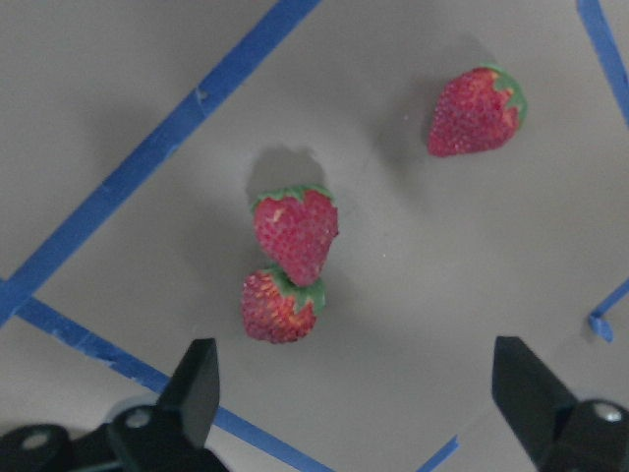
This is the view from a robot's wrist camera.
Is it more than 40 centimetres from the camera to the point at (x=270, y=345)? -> No
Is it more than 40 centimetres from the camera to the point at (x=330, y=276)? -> No
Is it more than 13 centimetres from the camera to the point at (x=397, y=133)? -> Yes
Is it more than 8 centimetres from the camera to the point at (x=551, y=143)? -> Yes
